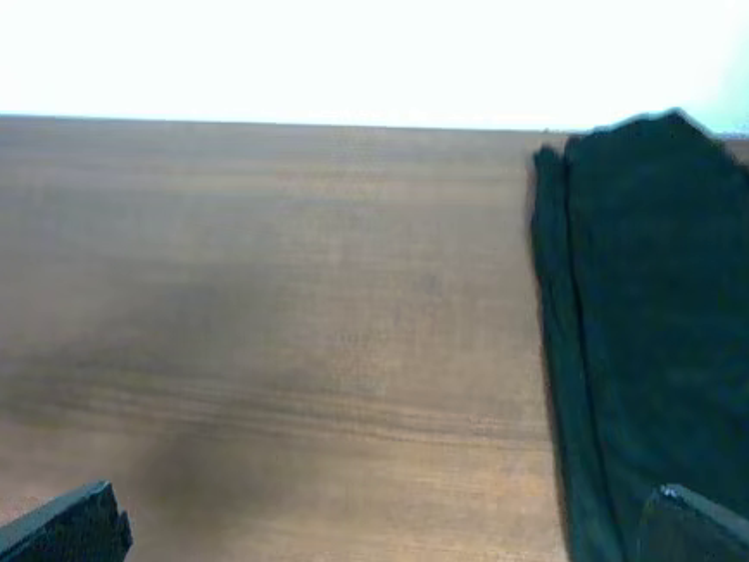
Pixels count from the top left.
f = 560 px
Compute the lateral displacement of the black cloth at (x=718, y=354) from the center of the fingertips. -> right 9.9 in
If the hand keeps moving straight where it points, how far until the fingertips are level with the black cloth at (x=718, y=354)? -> about 11.7 in
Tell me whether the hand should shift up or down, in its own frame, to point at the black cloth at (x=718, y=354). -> down
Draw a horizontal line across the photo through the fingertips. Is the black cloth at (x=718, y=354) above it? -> yes
